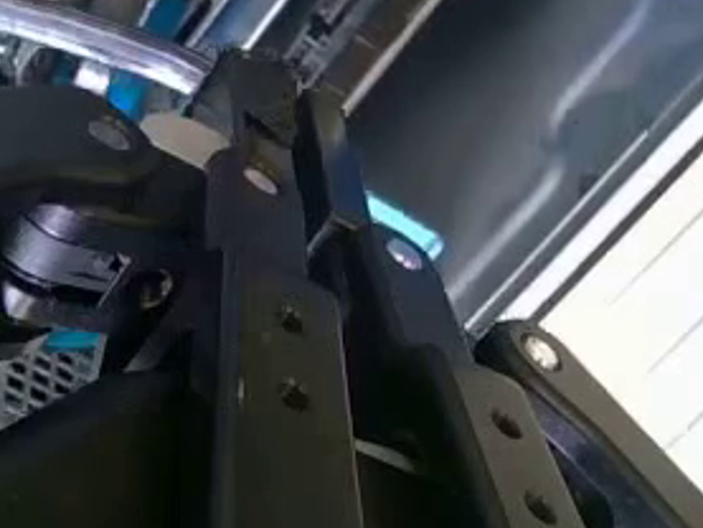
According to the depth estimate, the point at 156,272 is 110 mm from the camera.
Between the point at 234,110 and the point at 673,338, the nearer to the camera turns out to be the point at 234,110.
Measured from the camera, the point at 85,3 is 259 mm away.
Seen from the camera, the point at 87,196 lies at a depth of 101 mm.
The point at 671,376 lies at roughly 450 mm from the camera.
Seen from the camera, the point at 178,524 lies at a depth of 74 mm.
